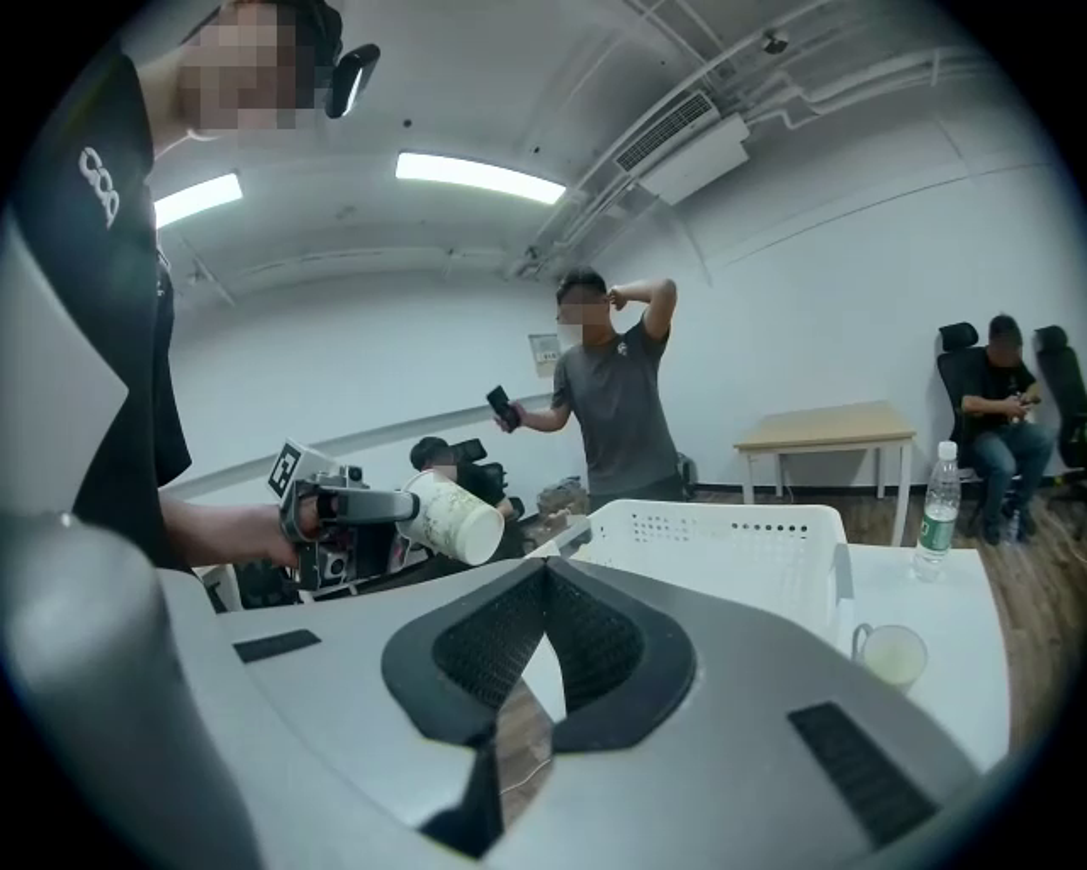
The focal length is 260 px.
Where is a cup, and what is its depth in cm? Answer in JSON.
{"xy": [454, 524], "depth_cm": 18.9}
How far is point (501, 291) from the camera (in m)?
2.987
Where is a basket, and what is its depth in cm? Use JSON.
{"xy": [768, 558], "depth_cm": 27.5}
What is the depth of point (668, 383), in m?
2.640
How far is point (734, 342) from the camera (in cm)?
195.2
